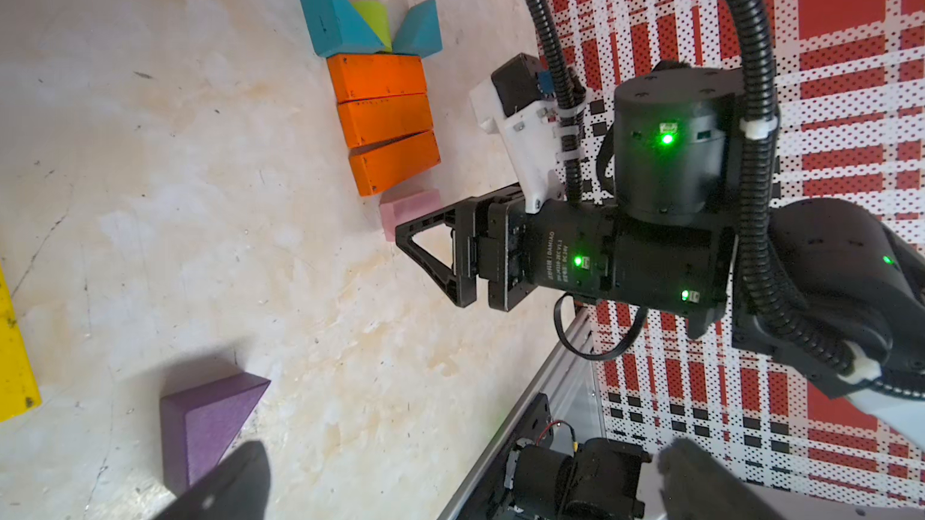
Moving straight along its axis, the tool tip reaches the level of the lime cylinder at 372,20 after 26.7 centimetres.
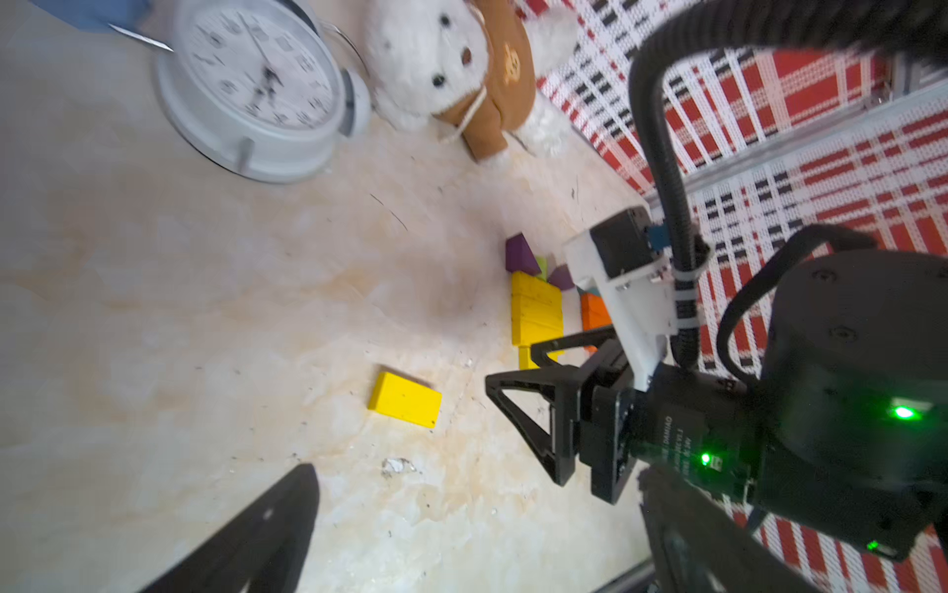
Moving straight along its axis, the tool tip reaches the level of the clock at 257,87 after 19.9 centimetres.
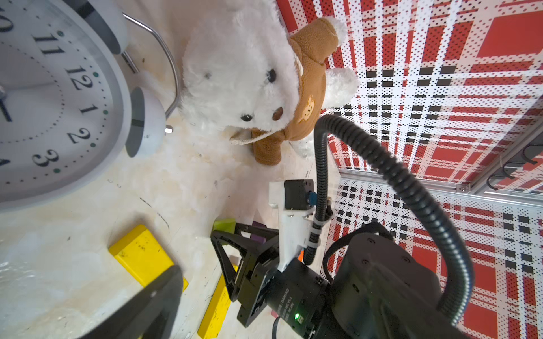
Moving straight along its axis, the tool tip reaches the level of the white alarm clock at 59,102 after 4.3 centimetres.
